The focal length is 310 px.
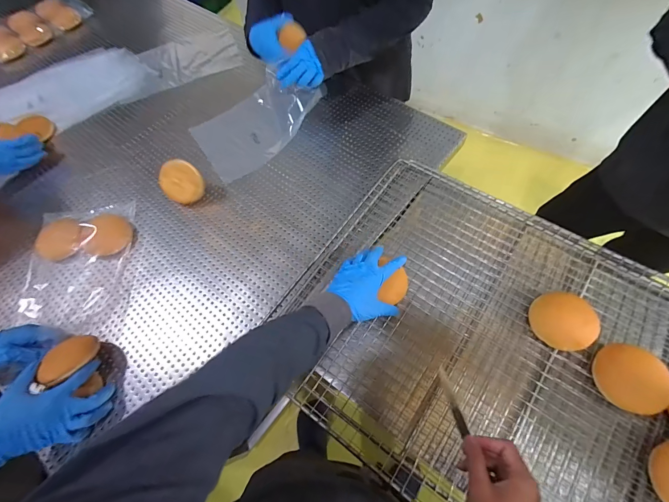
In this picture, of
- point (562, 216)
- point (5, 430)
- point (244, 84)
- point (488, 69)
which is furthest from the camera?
point (488, 69)

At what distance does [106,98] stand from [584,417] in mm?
1386

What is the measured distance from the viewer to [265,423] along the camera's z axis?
3.649 ft

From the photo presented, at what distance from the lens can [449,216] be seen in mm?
681

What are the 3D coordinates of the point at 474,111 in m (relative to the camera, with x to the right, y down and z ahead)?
(0.774, -0.772, 1.739)

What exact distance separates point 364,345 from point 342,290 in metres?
0.120

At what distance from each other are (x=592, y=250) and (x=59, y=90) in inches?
59.37

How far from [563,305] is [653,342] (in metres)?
0.183

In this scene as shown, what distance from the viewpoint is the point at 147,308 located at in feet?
2.143

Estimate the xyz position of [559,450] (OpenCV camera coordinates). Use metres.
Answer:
(0.341, 0.303, 0.478)

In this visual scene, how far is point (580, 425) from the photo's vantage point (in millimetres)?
490

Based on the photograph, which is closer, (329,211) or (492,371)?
(492,371)

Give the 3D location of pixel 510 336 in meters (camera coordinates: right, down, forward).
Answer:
(0.311, 0.152, 0.558)

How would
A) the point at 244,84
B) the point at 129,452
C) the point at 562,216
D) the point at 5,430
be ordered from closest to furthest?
the point at 129,452 < the point at 5,430 < the point at 562,216 < the point at 244,84

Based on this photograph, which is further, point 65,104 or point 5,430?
point 65,104

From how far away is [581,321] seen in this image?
50.7 centimetres

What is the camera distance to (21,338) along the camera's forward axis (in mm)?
567

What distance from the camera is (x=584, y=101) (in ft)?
4.762

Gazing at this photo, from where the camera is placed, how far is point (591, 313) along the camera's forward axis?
504 mm

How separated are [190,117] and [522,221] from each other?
888 mm

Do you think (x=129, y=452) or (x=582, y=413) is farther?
(x=582, y=413)

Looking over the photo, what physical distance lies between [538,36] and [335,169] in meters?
1.286

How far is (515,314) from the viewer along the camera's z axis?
1.878ft
